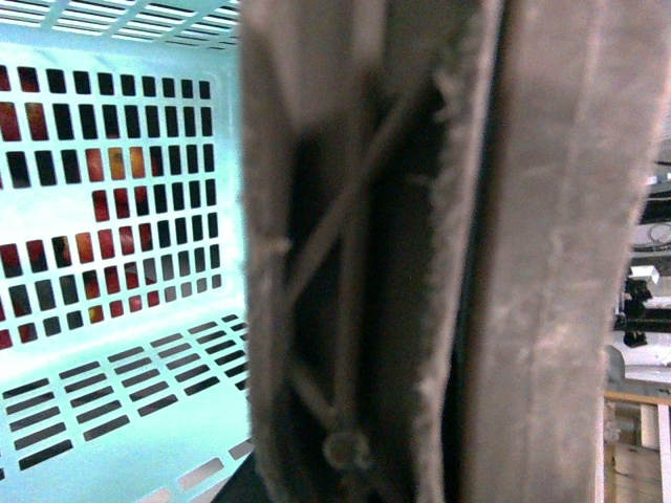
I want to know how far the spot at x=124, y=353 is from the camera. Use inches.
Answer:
12.2 inches
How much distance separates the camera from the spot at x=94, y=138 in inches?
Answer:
10.4 inches
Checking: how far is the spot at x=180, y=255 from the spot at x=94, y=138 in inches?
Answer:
4.1 inches
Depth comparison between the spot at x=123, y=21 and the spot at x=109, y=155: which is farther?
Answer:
the spot at x=109, y=155
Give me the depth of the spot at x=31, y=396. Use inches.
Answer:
10.5 inches
